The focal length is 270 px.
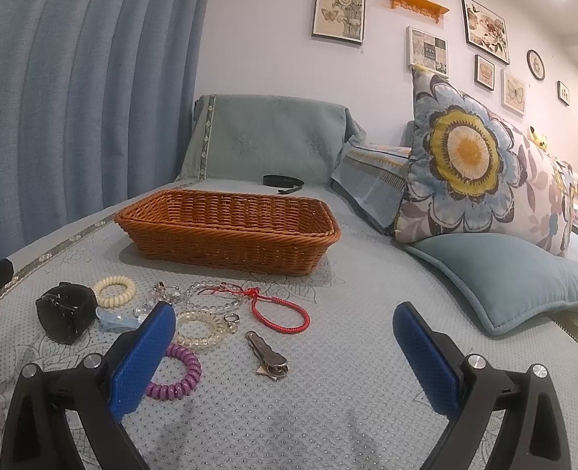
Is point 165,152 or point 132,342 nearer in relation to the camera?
point 132,342

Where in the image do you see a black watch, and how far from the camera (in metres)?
(66, 311), 0.155 metres

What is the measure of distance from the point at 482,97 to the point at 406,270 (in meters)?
1.769

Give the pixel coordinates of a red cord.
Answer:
(283,319)

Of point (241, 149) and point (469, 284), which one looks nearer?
point (469, 284)

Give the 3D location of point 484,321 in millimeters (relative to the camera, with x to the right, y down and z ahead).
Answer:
(250, 110, 256)

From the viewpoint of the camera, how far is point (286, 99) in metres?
1.207

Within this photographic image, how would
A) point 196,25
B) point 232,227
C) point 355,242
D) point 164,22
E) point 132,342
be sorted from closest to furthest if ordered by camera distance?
point 132,342 → point 232,227 → point 355,242 → point 164,22 → point 196,25

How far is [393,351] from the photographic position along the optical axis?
8.32 inches

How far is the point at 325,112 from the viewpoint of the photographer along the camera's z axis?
122.2 centimetres

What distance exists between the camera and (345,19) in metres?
1.137

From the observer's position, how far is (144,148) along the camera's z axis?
34.06 inches

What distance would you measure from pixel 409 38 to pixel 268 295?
172.0 centimetres

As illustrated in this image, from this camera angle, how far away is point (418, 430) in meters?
0.131

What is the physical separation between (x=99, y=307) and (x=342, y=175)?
105.3cm

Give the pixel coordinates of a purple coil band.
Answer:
(178, 373)

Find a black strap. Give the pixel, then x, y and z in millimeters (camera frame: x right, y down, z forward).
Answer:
(283, 181), at (-22, -234, 1138)

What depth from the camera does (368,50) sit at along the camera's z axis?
1.222 metres

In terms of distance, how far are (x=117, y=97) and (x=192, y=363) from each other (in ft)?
2.890

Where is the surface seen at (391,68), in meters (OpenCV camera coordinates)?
(0.607, -0.982, 1.253)

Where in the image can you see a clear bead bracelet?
(215,293)

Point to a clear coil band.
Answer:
[200,330]

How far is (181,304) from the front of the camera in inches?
9.63
